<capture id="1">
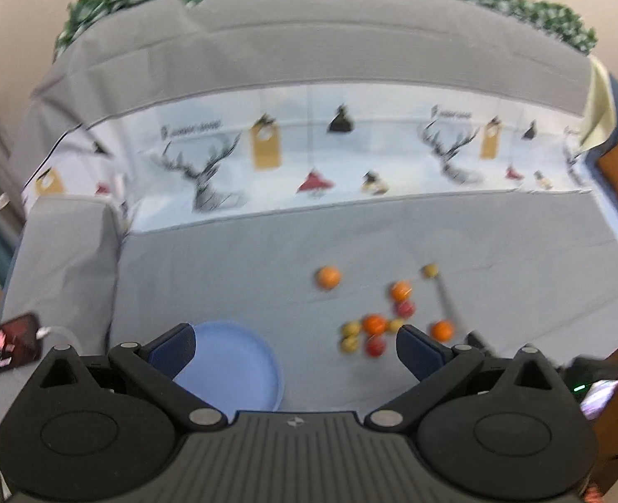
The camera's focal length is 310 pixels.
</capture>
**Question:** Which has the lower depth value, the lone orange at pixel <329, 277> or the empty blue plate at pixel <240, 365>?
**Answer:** The empty blue plate

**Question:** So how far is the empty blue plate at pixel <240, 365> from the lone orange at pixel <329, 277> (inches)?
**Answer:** Around 8.4 inches

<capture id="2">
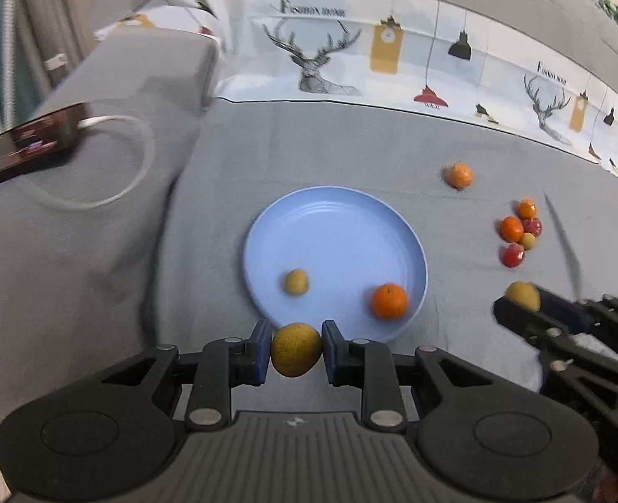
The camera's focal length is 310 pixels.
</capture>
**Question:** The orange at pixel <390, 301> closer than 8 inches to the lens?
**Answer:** No

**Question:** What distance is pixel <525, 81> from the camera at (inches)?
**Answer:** Around 20.9 inches

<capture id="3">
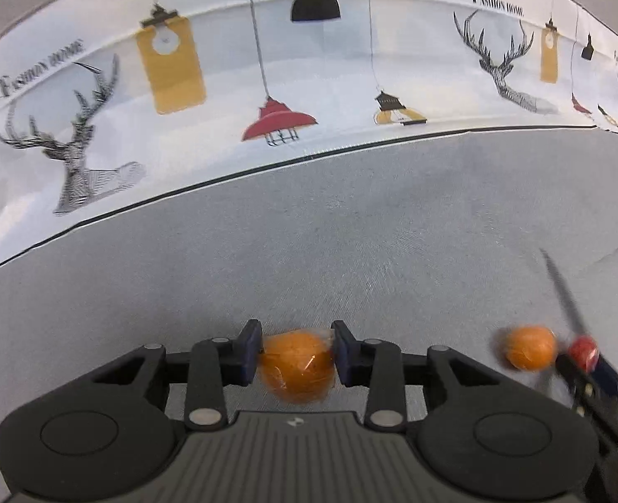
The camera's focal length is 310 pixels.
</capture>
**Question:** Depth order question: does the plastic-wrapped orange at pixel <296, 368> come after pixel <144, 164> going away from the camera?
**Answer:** No

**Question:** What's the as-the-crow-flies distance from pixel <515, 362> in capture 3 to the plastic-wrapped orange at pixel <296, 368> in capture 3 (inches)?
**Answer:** Around 6.5 inches

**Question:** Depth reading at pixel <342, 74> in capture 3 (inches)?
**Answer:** Around 12.8 inches

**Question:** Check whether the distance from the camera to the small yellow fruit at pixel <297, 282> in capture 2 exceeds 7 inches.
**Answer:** Yes

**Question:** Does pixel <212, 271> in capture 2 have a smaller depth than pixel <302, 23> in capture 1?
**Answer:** Yes

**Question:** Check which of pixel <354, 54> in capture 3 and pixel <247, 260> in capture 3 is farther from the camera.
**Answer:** Pixel <354, 54> in capture 3

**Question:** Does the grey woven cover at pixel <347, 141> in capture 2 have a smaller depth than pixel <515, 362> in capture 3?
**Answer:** No

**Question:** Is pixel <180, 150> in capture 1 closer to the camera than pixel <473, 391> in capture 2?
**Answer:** No

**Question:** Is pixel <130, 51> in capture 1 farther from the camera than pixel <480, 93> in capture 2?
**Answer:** No

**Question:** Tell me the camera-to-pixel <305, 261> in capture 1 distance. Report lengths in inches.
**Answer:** Around 22.9 inches

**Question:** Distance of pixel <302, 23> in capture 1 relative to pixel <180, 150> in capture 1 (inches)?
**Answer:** Around 14.4 inches

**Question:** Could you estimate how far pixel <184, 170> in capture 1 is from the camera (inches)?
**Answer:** Around 25.0 inches

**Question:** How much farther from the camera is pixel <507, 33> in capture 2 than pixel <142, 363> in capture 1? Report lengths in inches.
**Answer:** 14.7 inches

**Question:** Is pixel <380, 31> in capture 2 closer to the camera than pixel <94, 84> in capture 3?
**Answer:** No

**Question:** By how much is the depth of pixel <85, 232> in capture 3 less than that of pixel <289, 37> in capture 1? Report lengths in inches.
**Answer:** 9.5 inches

